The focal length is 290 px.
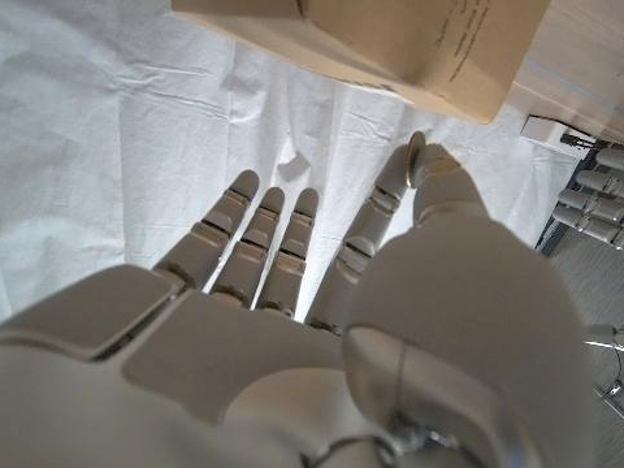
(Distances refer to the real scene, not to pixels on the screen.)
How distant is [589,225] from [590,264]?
1.779m

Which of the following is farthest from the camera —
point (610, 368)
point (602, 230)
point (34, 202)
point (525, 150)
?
point (610, 368)

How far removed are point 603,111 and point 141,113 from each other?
733 mm

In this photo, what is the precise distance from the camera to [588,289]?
1534 mm

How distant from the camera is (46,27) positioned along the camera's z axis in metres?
0.438

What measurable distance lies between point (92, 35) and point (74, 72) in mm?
61

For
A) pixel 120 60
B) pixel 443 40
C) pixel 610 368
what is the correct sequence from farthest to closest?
pixel 610 368
pixel 120 60
pixel 443 40

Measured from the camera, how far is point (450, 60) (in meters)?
0.129

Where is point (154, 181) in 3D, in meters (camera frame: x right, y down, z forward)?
(-0.302, -0.093, 0.558)

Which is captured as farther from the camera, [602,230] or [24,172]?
[24,172]

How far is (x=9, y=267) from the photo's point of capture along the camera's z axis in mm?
570

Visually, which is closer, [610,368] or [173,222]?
[173,222]

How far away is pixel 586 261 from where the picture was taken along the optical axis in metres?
1.553

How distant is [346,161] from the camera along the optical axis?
0.649 m

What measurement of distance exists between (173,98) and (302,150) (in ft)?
0.807

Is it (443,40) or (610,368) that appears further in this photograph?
(610,368)

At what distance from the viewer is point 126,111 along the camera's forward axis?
50.1cm

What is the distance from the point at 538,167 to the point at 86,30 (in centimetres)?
98.3

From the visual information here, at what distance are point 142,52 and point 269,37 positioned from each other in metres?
0.455

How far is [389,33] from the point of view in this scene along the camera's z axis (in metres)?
0.106

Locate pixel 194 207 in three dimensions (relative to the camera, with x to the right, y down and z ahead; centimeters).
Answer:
(-24.3, -5.0, 60.0)

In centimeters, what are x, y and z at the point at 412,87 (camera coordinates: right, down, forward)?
(4.5, -6.0, 12.9)

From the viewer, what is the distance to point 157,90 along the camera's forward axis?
19.55 inches
